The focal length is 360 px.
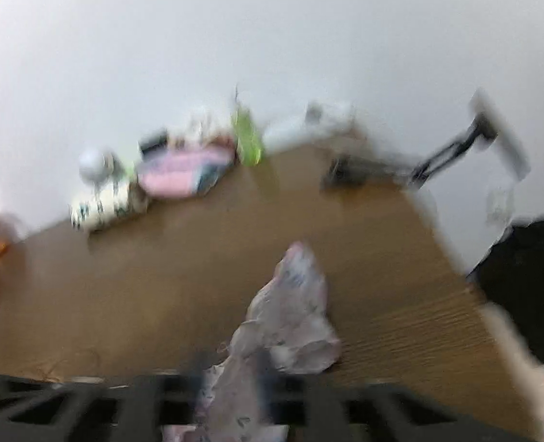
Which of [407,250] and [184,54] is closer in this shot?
[407,250]

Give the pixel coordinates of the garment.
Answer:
(291,310)

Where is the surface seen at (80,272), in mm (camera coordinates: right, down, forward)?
(-280, 70, 469)

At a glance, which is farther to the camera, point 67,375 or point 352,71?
point 352,71

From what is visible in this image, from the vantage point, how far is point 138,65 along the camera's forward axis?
693mm

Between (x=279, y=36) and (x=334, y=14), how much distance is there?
4.79 inches

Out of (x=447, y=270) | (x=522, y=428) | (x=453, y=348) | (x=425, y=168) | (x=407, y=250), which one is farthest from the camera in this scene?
(x=425, y=168)

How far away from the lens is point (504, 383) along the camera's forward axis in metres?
0.153

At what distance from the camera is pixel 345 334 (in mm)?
227

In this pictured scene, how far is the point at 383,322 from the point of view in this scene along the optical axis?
0.741 feet

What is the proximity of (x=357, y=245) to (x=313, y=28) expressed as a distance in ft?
1.742

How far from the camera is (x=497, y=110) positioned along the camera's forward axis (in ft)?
2.219

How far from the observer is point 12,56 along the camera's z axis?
0.662 meters

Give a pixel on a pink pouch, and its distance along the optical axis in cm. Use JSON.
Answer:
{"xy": [175, 179], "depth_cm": 59.7}

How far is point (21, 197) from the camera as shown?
0.831 m

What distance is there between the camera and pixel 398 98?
2.285 ft

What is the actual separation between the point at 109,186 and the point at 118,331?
37.0 centimetres

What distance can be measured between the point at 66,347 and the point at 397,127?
71.6 cm

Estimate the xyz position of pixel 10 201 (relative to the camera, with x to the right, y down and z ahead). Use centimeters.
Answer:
(-74.4, -8.3, 83.7)
